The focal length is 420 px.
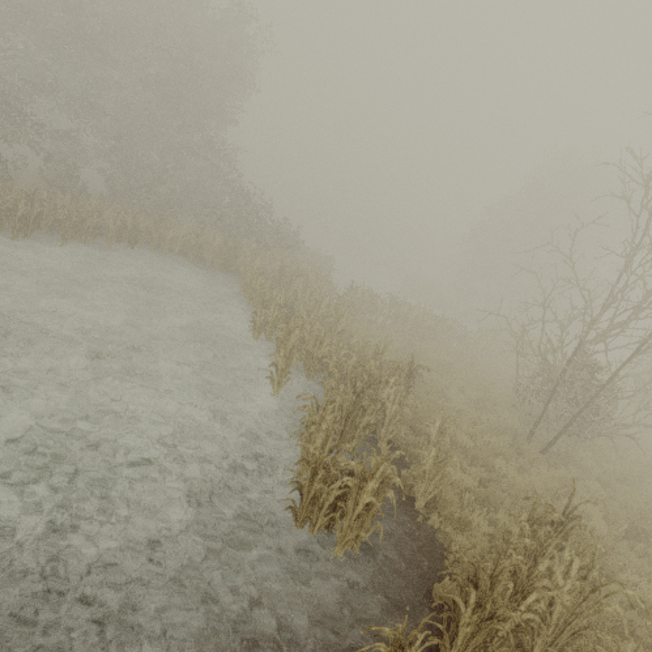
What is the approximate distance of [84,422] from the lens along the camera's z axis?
7.56m

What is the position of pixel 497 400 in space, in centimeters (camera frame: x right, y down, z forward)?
(658, 289, 1550)

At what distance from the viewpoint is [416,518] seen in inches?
298

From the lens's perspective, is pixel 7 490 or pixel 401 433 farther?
pixel 401 433

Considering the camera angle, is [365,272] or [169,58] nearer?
[169,58]

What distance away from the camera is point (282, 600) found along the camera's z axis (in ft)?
16.9

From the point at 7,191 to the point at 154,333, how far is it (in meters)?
10.4

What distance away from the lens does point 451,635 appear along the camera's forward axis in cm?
481

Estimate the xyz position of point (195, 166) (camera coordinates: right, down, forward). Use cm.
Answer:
(-831, -1010, 2825)

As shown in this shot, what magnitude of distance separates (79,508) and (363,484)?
3905mm

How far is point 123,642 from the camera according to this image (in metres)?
4.19

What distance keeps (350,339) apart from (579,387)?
28.4 ft

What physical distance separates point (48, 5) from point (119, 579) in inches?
1157

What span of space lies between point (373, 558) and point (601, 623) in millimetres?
3687

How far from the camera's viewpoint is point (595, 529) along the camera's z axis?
26.6ft

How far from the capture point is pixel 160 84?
27288 millimetres

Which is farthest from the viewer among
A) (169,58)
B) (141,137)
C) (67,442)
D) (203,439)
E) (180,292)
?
(141,137)

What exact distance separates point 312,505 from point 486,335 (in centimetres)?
2300

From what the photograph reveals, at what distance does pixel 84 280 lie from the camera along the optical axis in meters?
14.9

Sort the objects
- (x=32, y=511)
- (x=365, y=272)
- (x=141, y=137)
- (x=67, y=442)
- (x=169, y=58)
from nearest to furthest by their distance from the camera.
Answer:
1. (x=32, y=511)
2. (x=67, y=442)
3. (x=169, y=58)
4. (x=141, y=137)
5. (x=365, y=272)

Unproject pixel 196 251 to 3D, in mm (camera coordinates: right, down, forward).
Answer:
(-6920, -3909, 23381)

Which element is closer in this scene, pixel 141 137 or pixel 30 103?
pixel 30 103
